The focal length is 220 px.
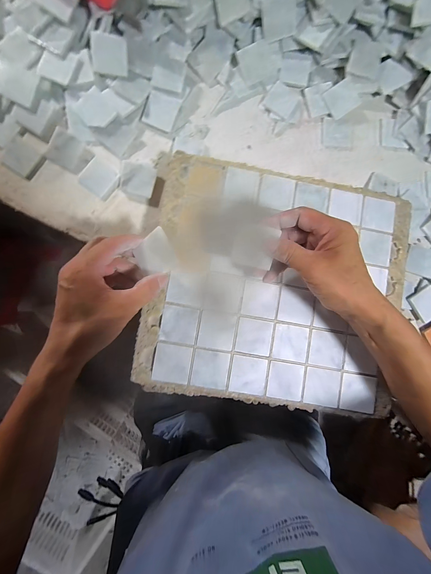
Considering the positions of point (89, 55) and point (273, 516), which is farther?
point (89, 55)

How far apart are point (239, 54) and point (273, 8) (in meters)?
0.070

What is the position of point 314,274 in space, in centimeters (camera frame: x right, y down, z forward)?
(9.8, -1.2, 22.0)

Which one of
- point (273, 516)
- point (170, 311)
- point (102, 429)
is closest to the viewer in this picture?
point (273, 516)

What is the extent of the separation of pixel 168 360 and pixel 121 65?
0.437 m

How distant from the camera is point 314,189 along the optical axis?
31.9 cm

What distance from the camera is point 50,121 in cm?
33.3

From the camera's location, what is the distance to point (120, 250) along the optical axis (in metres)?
0.241

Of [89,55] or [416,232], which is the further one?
[416,232]

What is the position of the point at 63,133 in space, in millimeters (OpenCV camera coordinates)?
(-228, -230, 335)

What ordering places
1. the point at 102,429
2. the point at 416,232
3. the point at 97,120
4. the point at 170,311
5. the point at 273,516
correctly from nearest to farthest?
the point at 273,516
the point at 170,311
the point at 97,120
the point at 416,232
the point at 102,429

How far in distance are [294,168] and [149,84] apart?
0.261 meters

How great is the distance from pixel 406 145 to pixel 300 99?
0.198m

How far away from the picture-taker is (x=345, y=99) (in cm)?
37.1

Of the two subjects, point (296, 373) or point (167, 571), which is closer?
point (167, 571)

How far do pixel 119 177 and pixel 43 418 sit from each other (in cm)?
32.4

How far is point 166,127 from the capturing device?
1.162ft

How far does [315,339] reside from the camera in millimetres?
306

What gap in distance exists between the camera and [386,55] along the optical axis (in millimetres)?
359

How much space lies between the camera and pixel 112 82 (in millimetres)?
333

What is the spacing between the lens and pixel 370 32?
1.171 ft

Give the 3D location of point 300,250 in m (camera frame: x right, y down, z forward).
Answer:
(0.088, -0.038, 0.230)

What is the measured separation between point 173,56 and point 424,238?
0.502 meters
